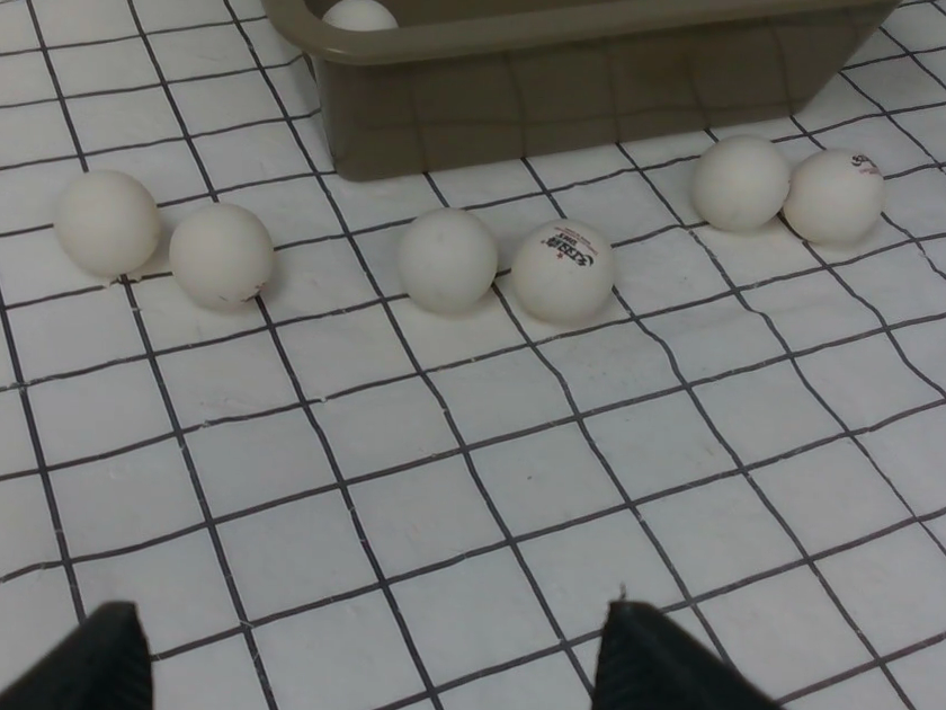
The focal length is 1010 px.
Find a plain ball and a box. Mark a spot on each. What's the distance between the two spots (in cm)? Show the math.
Plain ball: pixel (106, 218), depth ~ 39.3 cm
Box: pixel (501, 80), depth ~ 41.7 cm
Difference in the image plane ~ 16.7 cm
Depth difference = 41.7 - 39.3 = 2.4 cm
Straight-line distance = sqrt(difference in the image plane**2 + depth difference**2) = sqrt(16.7**2 + 2.4**2) = 16.9 cm
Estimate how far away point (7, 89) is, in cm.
47.7
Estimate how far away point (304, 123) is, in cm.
48.1
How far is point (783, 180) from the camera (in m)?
0.444
